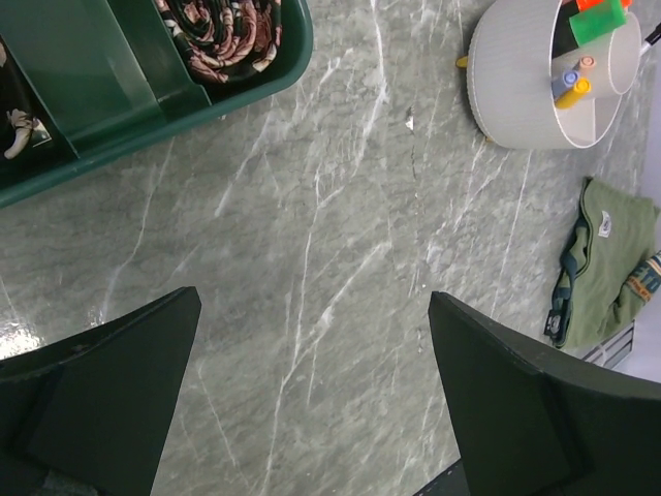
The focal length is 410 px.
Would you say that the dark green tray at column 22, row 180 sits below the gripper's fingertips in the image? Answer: No.
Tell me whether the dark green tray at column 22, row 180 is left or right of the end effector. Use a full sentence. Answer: To line up with the dark green tray, the gripper must shift left.
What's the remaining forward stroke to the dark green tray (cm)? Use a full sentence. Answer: In the pointing direction, the distance still to close between the jaws and the dark green tray is 3.8 cm.
